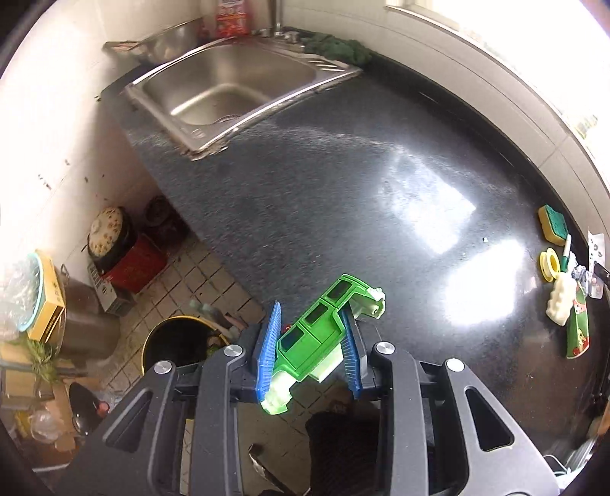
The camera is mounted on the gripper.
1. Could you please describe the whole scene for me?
A gripper with blue pads holds a green toy vehicle near the edge of a glossy dark kitchen counter. A metal sink is set into the far corner, and a sponge and other small items sit along the right side by the tiled wall. Below the counter on the left, various containers and household items are gathered on a tiled floor.
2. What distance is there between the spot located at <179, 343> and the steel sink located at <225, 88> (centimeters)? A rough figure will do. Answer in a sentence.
The distance of the spot located at <179, 343> from the steel sink located at <225, 88> is about 78 cm.
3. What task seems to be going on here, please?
Moving a green toy vehicle with a gripper.
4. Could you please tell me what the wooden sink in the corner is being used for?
The sink is metal, and it looks empty.
